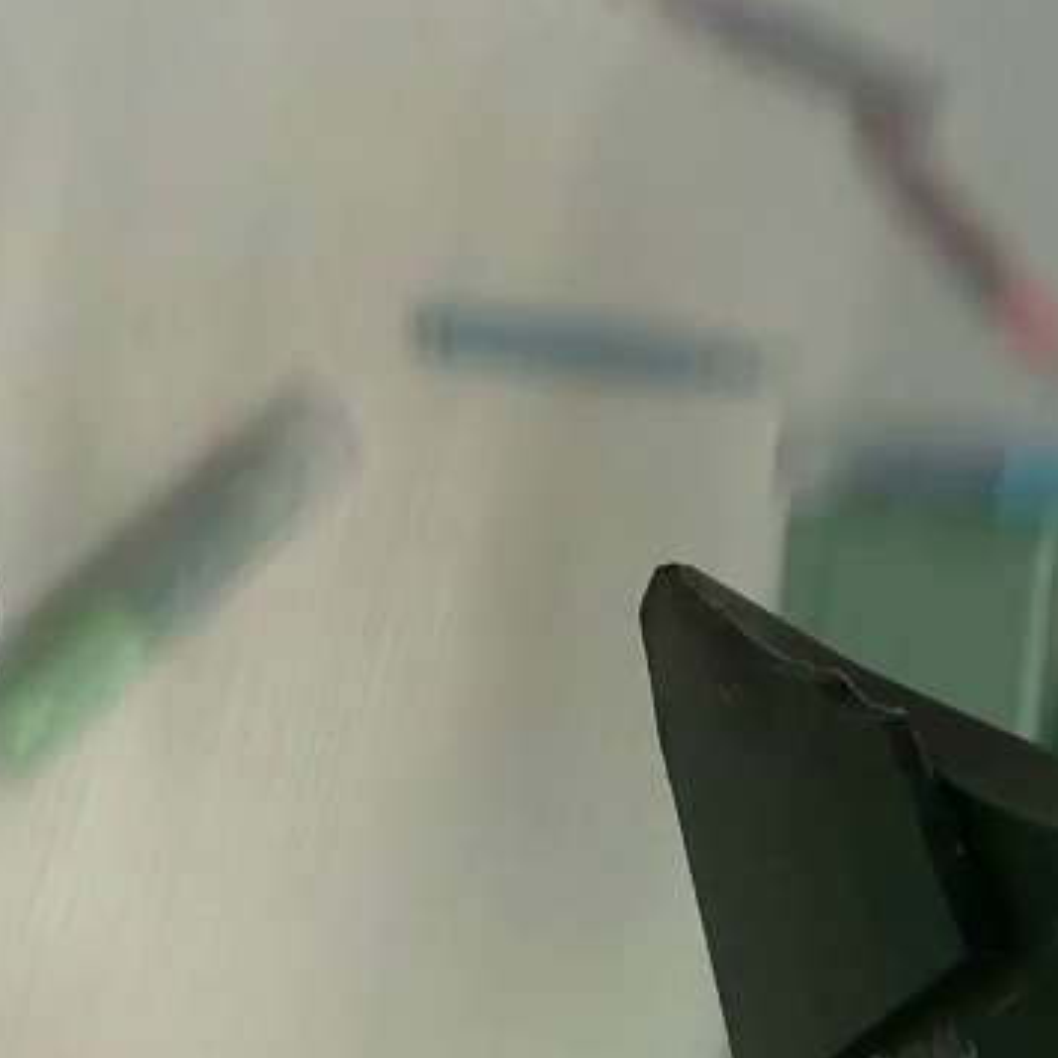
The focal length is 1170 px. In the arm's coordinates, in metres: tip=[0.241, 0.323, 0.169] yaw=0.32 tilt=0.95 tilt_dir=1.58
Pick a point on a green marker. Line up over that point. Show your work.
Green marker: pixel (156, 575)
Where the gripper would land: (102, 528)
Error right in the image: about 0.014 m
Error up in the image: about -0.012 m
Image right, in the arm's axes = (cos(yaw), sin(yaw)) = (cos(0.32), sin(0.32)) = (0.949, 0.315)
Image up, in the arm's axes = (-sin(yaw), cos(yaw)) = (-0.315, 0.949)
Move = error right * image right + error up * image up = 0.014 * (0.949, 0.315) + (-0.012) * (-0.315, 0.949) = (0.017, -0.007) m
New position = tip + move = (0.241, 0.323) + (0.017, -0.007) = (0.258, 0.316) m
Distance to move = sqrt(0.017^2 + (-0.007)^2) = 0.018 m
Lined up before moving (within 0.02 m)? 0.018 < 0.02, so yes
